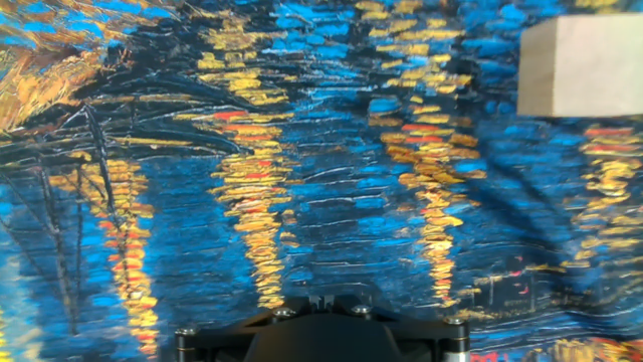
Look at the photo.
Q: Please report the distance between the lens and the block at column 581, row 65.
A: 27.5 cm
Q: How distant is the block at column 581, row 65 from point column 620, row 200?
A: 13.3 cm
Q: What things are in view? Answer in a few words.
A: A pale block, a black gripper, a painting-style printed surface
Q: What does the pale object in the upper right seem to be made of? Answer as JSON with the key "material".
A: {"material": "wood"}
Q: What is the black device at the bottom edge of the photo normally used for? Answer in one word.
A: Gripping
